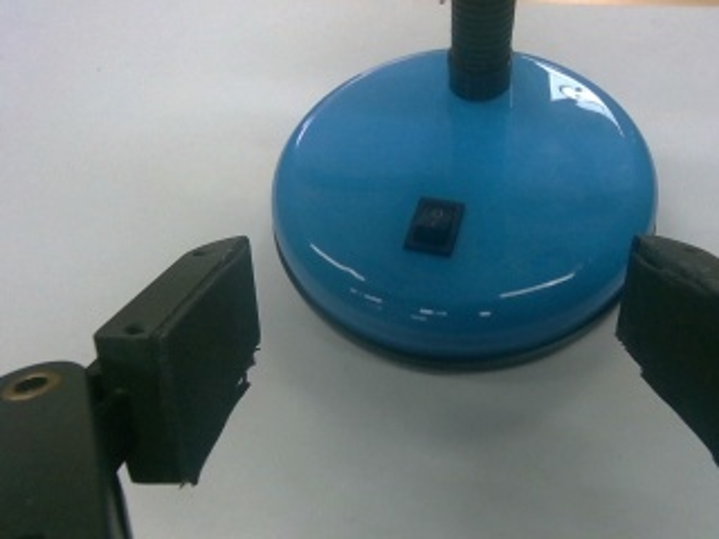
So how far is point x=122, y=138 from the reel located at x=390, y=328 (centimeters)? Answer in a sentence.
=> No reel in view, so I can't say.
Locate a blue desk lamp and estimate the distance from the camera (centimeters).
=> x=463, y=203, 16.1 cm
